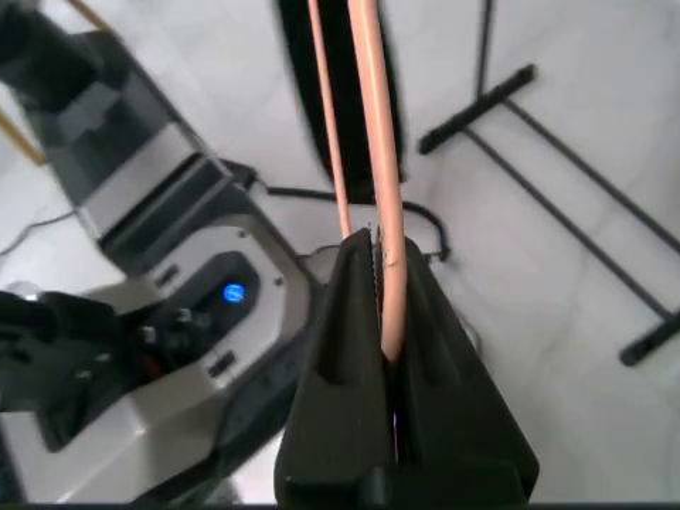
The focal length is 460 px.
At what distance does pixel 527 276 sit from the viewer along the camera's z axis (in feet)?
3.59

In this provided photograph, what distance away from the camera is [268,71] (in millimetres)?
1484

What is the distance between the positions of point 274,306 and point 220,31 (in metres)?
1.51

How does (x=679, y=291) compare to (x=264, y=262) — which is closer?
(x=264, y=262)

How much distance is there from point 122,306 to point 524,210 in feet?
3.32

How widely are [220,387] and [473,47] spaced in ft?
4.37

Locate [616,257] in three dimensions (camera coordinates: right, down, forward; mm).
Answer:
(649, 5, 1068)

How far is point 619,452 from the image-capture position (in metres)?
0.93

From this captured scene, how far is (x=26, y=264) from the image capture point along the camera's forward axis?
1.41 m

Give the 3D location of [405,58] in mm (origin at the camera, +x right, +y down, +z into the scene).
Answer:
(202, -603, 1402)

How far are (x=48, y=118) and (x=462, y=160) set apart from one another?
986 millimetres

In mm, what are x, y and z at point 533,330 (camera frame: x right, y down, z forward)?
(444, 174, 1049)

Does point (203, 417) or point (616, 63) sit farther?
point (616, 63)

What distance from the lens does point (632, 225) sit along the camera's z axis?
3.561ft

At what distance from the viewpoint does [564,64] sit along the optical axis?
1.29 metres

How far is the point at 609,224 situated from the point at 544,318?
286 millimetres

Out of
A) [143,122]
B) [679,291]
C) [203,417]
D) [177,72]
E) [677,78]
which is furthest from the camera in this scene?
[177,72]

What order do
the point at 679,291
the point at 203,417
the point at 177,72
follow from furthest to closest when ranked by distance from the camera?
1. the point at 177,72
2. the point at 679,291
3. the point at 203,417

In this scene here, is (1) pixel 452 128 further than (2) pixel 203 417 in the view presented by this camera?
Yes

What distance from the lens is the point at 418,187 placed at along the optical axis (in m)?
1.23

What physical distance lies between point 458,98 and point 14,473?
1.29 metres

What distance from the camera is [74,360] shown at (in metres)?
0.31

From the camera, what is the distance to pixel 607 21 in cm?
131.1
